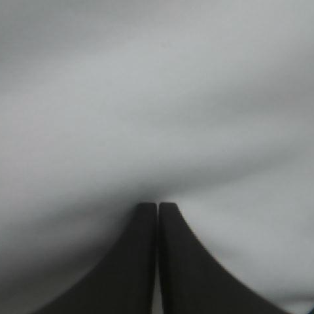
- From the camera, how far is the T-shirt @ <159, 98>?
- Approx. 4.8 in.
- How long would a straight line from the T-shirt @ <159, 98> to pixel <296, 186> be?
- Approx. 3.0 in.
- Not the pixel distance, the real one: how far is pixel <14, 123> from pixel <308, 77>?
- Approx. 4.9 in.
- Of pixel <308, 77> and pixel <62, 51>, which lies nearer to the camera?
- Pixel <62, 51>.
- Between pixel <14, 123> and pixel <281, 161>, which is at greater depth?
- Pixel <281, 161>.
- What's nearer the camera in this picture, pixel <265, 89> or pixel <45, 229>?
- Pixel <45, 229>.
